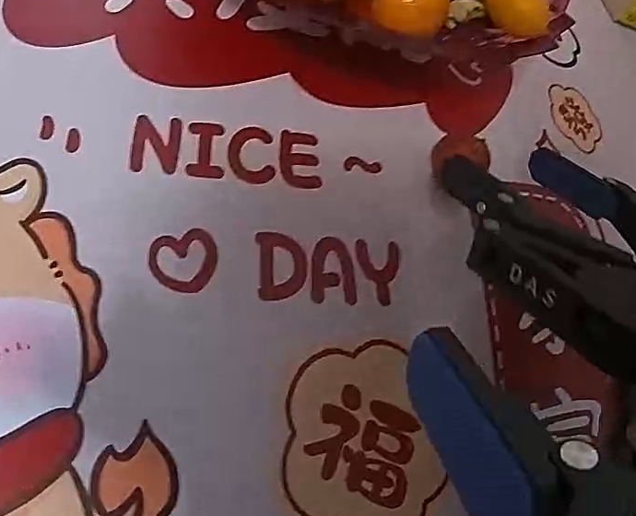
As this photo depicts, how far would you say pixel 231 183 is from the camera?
256 mm

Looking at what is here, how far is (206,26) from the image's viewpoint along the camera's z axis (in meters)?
0.289

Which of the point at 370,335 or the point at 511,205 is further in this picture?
the point at 370,335

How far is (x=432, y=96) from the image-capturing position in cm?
32.1

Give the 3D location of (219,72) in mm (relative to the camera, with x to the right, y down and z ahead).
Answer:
(-49, -96, 279)

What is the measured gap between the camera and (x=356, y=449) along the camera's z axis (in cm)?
22.9

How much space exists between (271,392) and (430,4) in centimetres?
18.3

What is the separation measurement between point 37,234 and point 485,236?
7.01 inches

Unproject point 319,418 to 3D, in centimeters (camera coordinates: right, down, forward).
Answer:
(0.3, 6.6, 22.9)

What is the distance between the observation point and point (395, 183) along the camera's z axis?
287mm

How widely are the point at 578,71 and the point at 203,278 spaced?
328mm

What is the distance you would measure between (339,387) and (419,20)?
0.164 m

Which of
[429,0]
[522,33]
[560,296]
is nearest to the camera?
[560,296]

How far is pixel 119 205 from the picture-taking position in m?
0.234

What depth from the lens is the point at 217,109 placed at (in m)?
0.270

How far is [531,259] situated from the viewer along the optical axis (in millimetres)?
185

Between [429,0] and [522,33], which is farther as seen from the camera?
[522,33]
